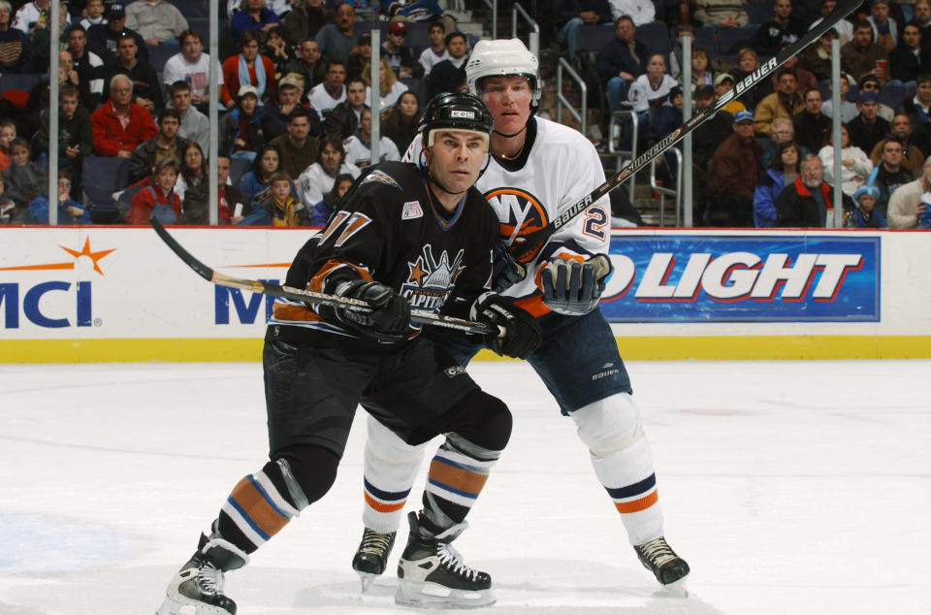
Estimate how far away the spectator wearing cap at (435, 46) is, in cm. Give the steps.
Edge pixels: (442, 22), (423, 75)
Real span: about 39.3 cm
Span in pixels = sqrt((442 - 423)^2 + (75 - 22)^2) = 56 px
Focal length: about 2370 px
Depth = focal length * real span / span in pixels = 2370 * 39.3 / 56 = 1663.2 cm
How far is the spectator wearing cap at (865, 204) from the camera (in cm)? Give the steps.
Edge pixels: (867, 185), (867, 227)
Real span: about 27.2 cm
Span in pixels = 227 - 185 = 42 px
Depth = focal length * real span / span in pixels = 2370 * 27.2 / 42 = 1534.9 cm
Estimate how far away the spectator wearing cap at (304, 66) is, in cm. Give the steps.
Edge pixels: (297, 48), (323, 80)
Real span: about 26.3 cm
Span in pixels = sqrt((323 - 297)^2 + (80 - 48)^2) = 41 px
Depth = focal length * real span / span in pixels = 2370 * 26.3 / 41 = 1520.3 cm
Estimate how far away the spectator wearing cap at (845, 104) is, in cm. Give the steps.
Edge pixels: (843, 75), (843, 122)
Real span: about 31.7 cm
Span in pixels = 122 - 75 = 47 px
Depth = focal length * real span / span in pixels = 2370 * 31.7 / 47 = 1598.5 cm
